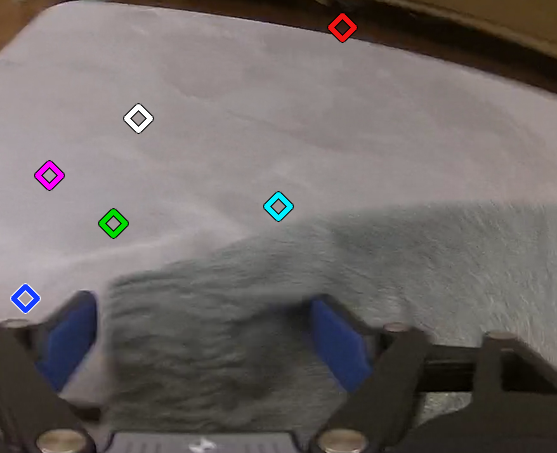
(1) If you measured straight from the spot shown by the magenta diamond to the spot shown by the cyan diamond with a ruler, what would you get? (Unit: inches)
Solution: Best guess: 4.9 in.
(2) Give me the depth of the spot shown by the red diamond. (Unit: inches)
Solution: Looks like 53.9 in.
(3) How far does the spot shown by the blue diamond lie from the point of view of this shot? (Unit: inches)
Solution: About 7.4 in from the camera.
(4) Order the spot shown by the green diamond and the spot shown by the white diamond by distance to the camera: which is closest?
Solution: The nearer one is the spot shown by the green diamond.
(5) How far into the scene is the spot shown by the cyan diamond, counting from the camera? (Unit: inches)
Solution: Close to 9.6 in.
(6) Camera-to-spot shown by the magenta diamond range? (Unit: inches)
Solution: 9.3 in, roughly.
